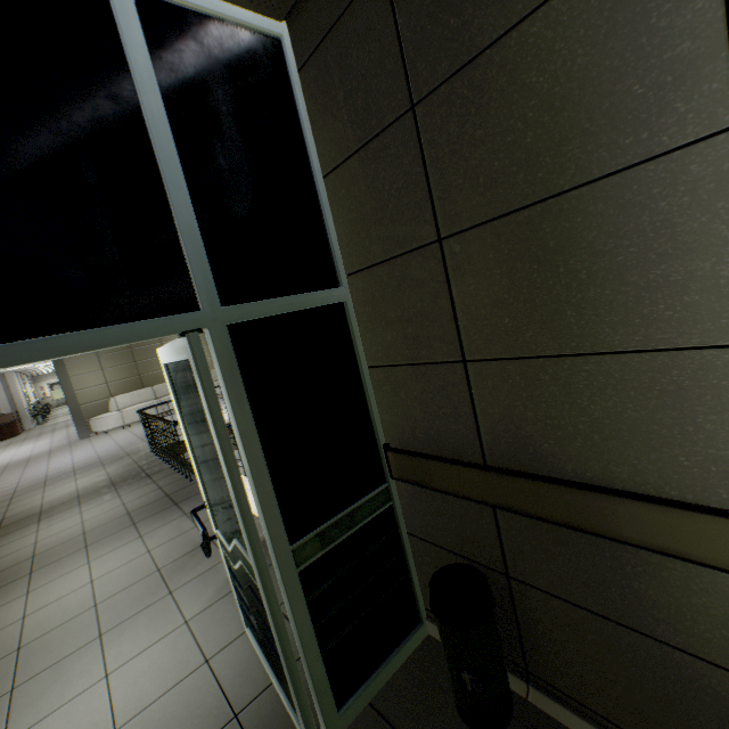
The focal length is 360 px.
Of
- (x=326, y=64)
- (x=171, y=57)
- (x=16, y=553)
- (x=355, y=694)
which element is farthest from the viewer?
(x=16, y=553)

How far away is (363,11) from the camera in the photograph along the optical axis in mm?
1395

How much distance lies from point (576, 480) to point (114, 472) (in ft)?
27.7

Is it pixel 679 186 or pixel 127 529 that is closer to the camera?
pixel 679 186

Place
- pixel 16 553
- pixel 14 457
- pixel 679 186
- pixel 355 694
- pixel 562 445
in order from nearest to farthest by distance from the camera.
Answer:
pixel 679 186
pixel 562 445
pixel 355 694
pixel 16 553
pixel 14 457

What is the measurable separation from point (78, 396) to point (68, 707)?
499 inches

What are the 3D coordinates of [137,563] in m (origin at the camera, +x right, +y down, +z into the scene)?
(-2.29, 2.00, 3.67)

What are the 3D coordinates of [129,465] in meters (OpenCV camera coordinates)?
(-4.84, 2.07, 7.50)

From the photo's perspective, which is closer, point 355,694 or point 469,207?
point 469,207

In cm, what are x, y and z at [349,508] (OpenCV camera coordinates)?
(-8, 73, 184)

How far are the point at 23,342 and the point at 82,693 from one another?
258 cm

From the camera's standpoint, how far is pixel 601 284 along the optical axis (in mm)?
1055

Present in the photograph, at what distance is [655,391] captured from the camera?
103 centimetres

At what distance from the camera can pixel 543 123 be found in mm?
1056

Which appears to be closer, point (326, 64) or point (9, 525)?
point (326, 64)

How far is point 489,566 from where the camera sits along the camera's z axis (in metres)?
1.68

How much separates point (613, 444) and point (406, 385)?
862 mm

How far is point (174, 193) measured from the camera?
1.37 meters

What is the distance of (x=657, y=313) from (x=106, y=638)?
3903 mm

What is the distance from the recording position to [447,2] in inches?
45.8

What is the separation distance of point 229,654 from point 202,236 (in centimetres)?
253

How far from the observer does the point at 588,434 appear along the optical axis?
47.0 inches

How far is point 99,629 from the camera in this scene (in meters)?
2.84
